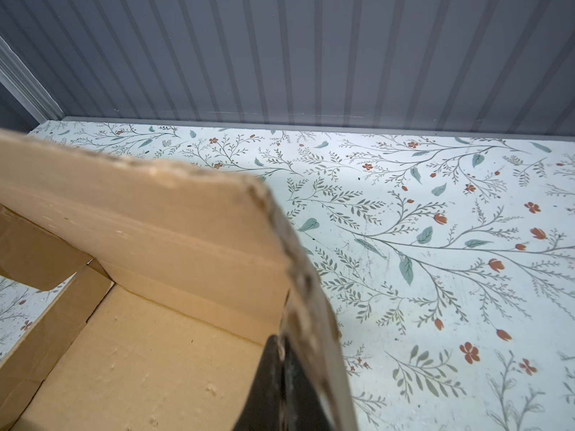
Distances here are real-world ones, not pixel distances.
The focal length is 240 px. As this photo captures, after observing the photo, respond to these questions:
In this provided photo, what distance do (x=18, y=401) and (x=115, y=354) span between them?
3.28 inches

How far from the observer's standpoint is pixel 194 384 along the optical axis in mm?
244

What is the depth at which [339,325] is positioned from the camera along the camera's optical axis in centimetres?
26.4

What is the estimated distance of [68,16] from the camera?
1.458ft

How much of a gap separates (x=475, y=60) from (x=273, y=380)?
1.594 ft

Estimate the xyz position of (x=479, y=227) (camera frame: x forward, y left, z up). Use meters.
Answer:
(0.313, -0.244, -0.014)

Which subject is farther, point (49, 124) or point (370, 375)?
point (49, 124)

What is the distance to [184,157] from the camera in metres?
0.459

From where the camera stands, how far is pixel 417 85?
405 millimetres

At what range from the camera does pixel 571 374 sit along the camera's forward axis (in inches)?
8.77

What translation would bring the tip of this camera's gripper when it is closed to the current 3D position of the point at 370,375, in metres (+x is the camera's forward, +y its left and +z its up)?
(0.141, -0.082, -0.095)

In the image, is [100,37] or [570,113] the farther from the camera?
[100,37]

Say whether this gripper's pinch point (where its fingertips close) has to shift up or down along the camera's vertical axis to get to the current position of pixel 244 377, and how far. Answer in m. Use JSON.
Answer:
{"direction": "down", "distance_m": 0.102}

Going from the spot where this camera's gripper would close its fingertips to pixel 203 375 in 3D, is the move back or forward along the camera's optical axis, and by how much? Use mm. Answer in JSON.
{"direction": "forward", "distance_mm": 151}

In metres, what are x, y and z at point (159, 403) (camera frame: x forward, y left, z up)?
(0.237, 0.124, -0.171)

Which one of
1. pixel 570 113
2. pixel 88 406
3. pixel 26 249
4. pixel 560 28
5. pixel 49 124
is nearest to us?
pixel 26 249

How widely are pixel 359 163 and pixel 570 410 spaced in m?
0.322

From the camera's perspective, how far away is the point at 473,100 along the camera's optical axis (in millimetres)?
405

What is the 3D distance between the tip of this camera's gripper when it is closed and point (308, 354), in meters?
0.020

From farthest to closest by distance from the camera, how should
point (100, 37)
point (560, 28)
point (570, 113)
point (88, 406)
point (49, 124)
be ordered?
point (49, 124)
point (100, 37)
point (570, 113)
point (560, 28)
point (88, 406)

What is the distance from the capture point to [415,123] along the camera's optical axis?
457 millimetres

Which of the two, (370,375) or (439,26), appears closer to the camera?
(370,375)

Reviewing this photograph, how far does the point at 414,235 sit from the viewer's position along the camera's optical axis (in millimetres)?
316

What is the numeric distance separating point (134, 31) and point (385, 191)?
525 millimetres

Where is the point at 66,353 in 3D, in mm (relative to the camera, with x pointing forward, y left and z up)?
(264, 243, -142)

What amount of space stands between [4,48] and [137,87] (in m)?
0.309

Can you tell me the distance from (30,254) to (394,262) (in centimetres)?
36.7
